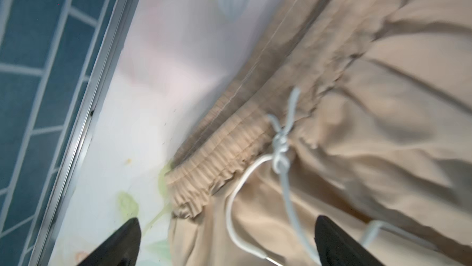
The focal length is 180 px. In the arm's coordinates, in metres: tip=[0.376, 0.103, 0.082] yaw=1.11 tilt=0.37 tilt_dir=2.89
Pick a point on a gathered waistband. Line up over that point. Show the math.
Gathered waistband: pixel (218, 162)
Spot straight below the gripper: (231, 171)
Gap right in the picture ~ -0.012 m
Gap up in the picture ~ 0.008 m
Picture right, in the arm's axes = (cos(yaw), sin(yaw)) = (cos(1.11), sin(1.11)) = (0.445, 0.896)
Picture up, in the arm's axes = (-sin(yaw), cos(yaw)) = (-0.896, 0.445)
Move = gap right * picture right + gap up * picture up = -0.012 * (0.445, 0.896) + 0.008 * (-0.896, 0.445) = (-0.013, -0.007) m
Target = tip + move = (0.376, 0.103) + (-0.013, -0.007) = (0.363, 0.096) m
Length of the move = sqrt((-0.013)**2 + (-0.007)**2) = 0.015 m
Lined up to begin with (within 0.02 m)? 0.015 < 0.02, so yes
